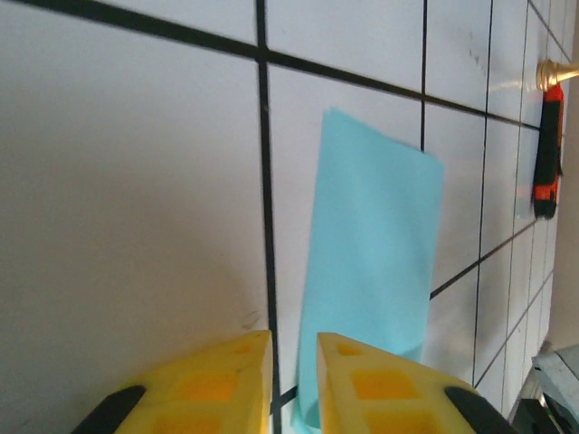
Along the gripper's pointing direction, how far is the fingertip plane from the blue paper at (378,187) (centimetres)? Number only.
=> 6.3
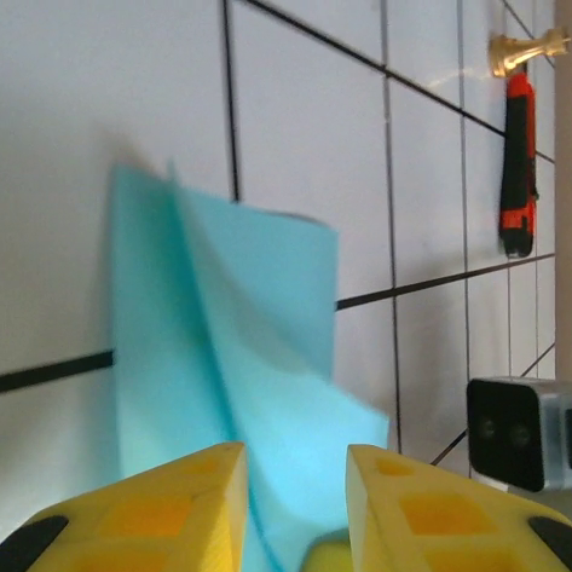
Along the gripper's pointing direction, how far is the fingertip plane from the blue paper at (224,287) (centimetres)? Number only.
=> 5.7
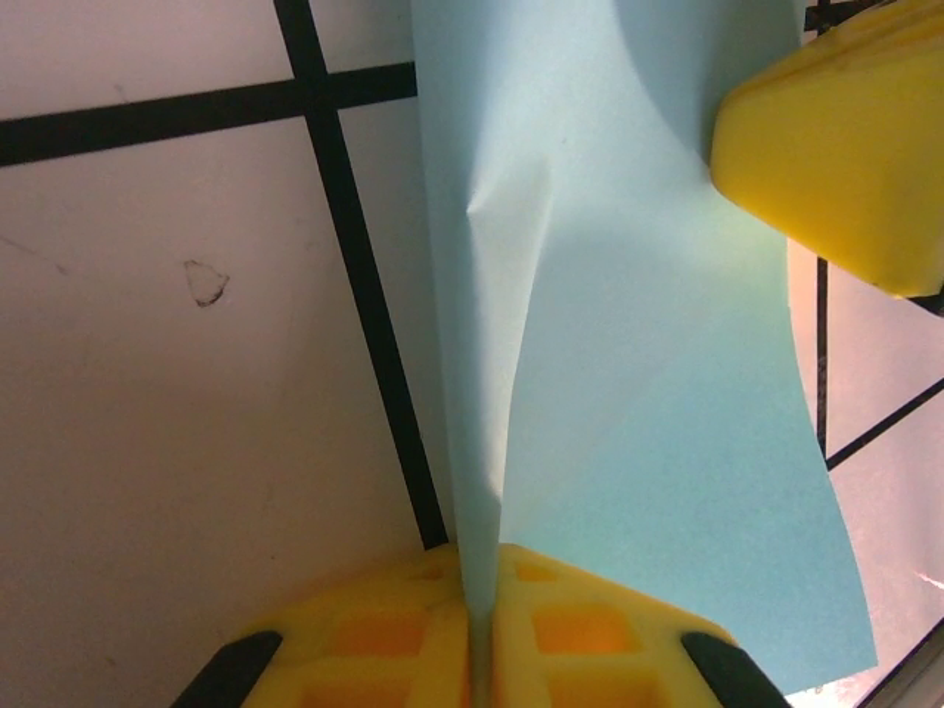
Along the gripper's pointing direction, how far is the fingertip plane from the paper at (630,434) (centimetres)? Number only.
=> 1.9
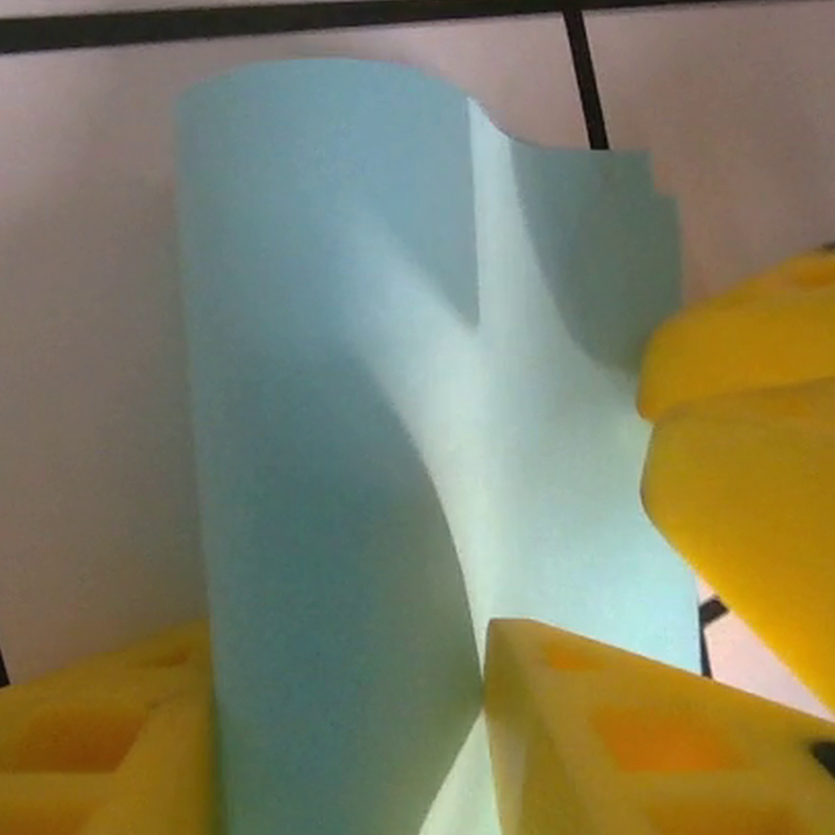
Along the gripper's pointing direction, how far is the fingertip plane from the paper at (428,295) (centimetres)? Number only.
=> 0.6
